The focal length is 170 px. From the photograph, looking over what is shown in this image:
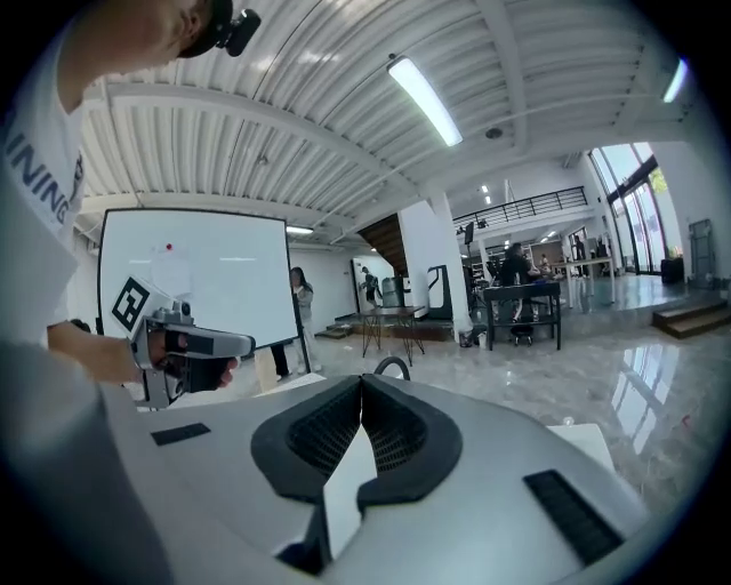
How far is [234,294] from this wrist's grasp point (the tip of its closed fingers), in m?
1.114

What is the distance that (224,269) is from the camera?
2.887 feet

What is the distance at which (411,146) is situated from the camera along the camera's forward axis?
1.913 m

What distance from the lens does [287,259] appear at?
1222 millimetres

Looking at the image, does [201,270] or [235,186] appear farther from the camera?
[235,186]

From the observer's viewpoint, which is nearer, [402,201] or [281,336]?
[281,336]

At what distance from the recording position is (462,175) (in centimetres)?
231.6

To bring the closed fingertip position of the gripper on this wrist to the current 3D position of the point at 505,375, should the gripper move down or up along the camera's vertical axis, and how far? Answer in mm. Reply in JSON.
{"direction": "down", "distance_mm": 864}

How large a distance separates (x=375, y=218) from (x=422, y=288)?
5.993ft

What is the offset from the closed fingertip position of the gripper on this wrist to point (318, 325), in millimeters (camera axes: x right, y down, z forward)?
(-1275, 985, 4769)

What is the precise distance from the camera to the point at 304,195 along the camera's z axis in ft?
9.191

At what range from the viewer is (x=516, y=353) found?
173.4 cm

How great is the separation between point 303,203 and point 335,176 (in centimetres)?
95.3

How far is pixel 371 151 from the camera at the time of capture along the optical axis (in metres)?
1.975

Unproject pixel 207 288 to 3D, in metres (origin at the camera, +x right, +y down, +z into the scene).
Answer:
(-0.882, -0.005, 0.792)

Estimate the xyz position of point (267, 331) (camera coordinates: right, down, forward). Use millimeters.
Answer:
(-624, 282, 1046)

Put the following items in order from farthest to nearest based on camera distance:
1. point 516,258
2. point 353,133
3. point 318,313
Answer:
point 318,313 > point 516,258 > point 353,133

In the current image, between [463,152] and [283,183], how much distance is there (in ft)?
9.189

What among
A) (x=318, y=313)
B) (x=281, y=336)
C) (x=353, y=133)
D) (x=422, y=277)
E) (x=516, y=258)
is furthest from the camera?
(x=318, y=313)

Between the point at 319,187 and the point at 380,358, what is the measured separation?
3.023 metres

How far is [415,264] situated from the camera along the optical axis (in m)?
3.475

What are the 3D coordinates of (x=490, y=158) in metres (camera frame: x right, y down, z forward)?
(2.000, -2.046, 1.938)

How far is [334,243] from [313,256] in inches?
28.04

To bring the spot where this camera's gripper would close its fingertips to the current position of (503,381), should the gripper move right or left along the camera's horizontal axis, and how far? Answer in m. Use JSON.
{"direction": "right", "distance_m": 1.434}

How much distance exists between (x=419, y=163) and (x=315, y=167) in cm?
159.8

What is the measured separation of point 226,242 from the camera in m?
0.899

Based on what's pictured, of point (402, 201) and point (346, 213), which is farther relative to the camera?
point (346, 213)
